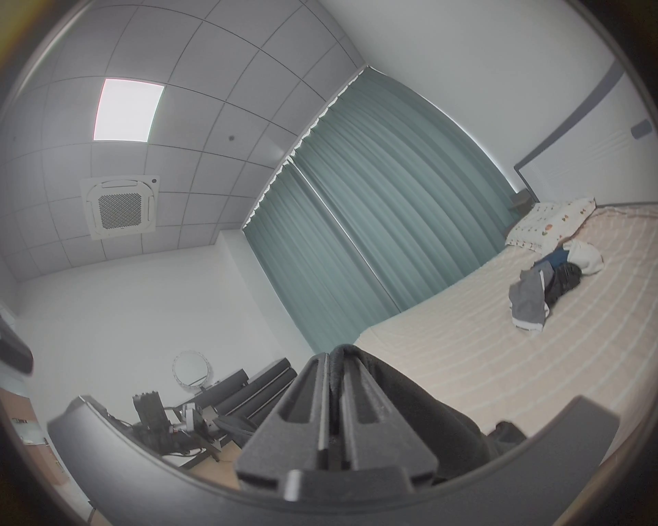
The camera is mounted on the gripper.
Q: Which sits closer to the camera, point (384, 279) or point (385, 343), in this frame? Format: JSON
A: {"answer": "point (385, 343)"}
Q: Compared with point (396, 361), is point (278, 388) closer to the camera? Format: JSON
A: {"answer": false}
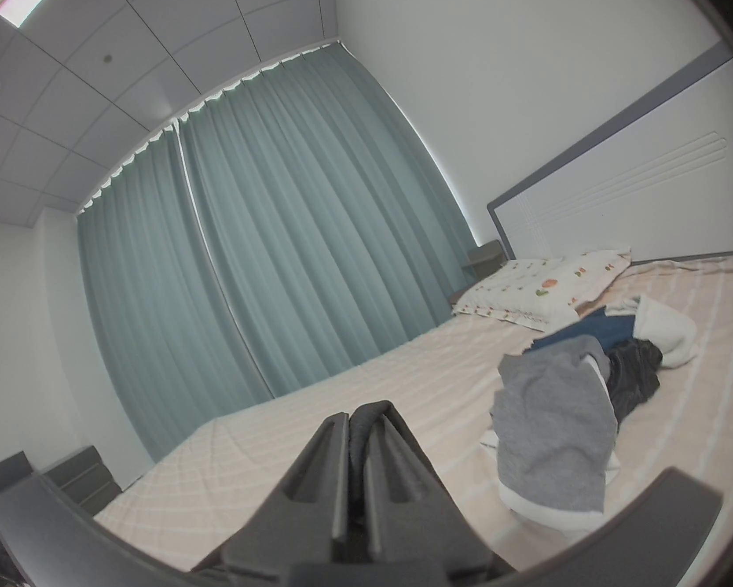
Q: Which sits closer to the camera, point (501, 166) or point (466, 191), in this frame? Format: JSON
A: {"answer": "point (501, 166)"}
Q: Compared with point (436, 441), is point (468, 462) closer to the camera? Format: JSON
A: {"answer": true}
